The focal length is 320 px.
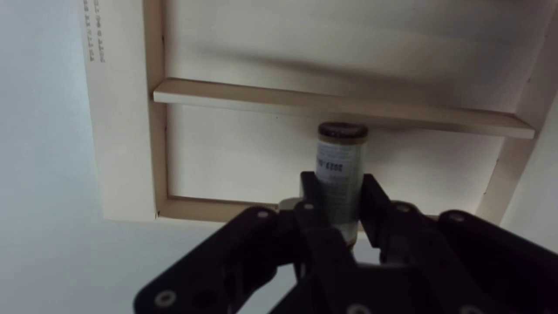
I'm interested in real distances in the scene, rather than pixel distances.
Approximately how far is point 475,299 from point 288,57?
16.4 cm

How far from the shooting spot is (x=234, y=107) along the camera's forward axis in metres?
0.179

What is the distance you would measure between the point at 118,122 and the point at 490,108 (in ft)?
0.800

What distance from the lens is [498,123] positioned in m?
0.200

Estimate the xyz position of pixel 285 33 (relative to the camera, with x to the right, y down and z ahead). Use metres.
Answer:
(0.003, -0.076, 0.195)

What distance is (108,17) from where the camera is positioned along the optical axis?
0.572ft

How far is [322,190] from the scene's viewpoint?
162 mm

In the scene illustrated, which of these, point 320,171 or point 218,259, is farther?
point 320,171

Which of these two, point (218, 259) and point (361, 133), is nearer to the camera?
point (218, 259)

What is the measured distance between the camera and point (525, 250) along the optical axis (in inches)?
4.00

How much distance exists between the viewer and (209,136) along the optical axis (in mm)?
217

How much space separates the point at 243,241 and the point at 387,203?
0.213ft

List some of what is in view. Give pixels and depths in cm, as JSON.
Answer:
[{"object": "small bottle", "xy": [341, 168], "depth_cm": 15.7}, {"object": "wooden tray", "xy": [124, 144], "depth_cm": 20.1}]

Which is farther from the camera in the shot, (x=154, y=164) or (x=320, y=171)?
(x=154, y=164)

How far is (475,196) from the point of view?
0.247 metres

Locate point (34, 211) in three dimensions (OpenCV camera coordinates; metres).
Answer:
(-0.186, 0.040, 0.241)

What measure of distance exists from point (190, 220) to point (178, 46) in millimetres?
114

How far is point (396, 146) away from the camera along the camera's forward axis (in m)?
0.226
